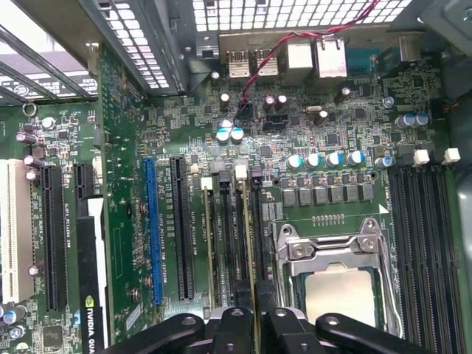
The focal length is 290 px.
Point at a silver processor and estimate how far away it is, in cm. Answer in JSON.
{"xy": [340, 291], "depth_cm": 18.4}
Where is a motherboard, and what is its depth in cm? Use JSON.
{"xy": [332, 141], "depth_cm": 19.6}
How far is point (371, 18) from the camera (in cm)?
15.9
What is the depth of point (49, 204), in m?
0.181
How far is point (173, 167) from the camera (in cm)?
18.6
